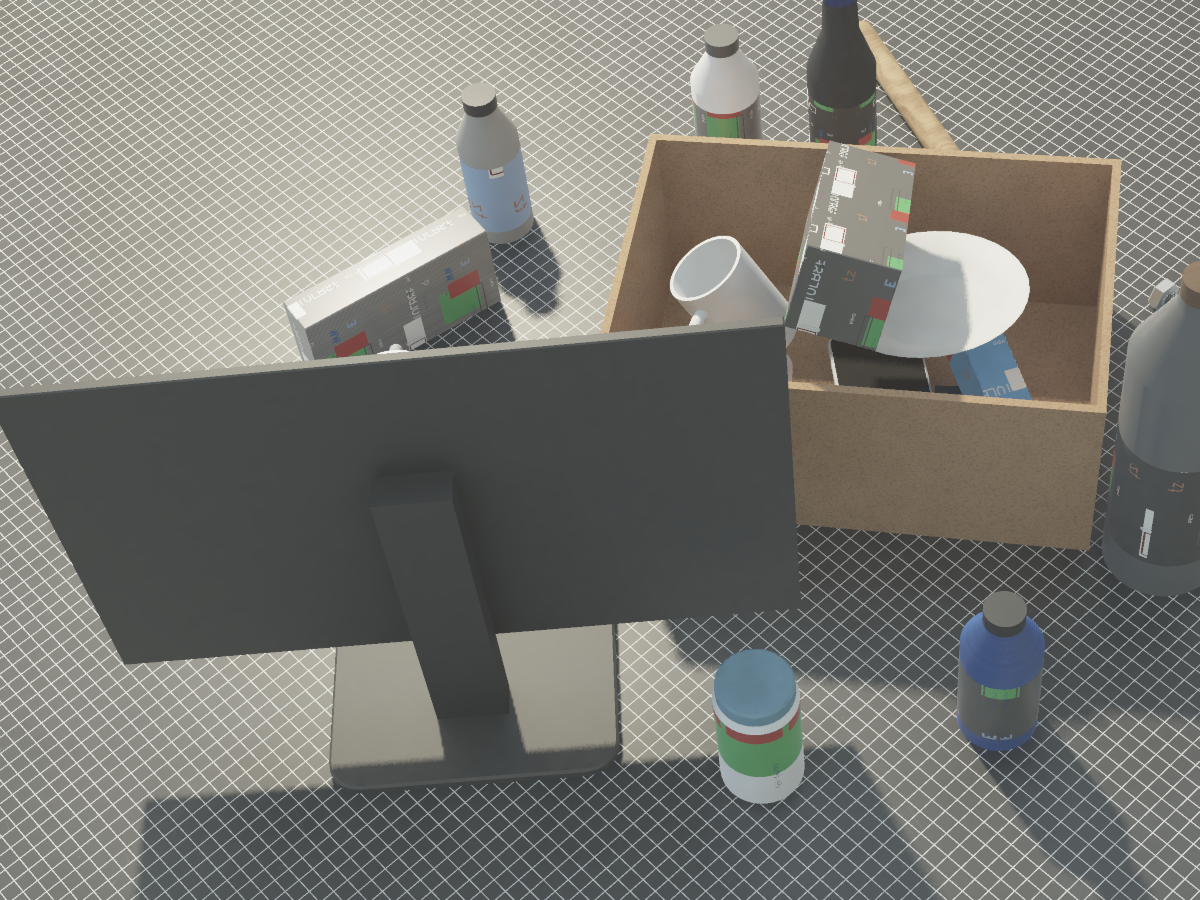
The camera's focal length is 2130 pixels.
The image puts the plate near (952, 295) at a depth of 1.69 metres.
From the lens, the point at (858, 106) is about 1.84 metres away.
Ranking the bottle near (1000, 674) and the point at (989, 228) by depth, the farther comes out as the point at (989, 228).
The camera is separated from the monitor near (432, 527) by 1.43 metres.
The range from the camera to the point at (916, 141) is 1.96 metres.
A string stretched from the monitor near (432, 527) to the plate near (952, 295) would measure 0.50 metres.
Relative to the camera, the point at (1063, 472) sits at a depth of 1.59 metres.
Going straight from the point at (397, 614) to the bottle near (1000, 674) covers 0.43 metres.
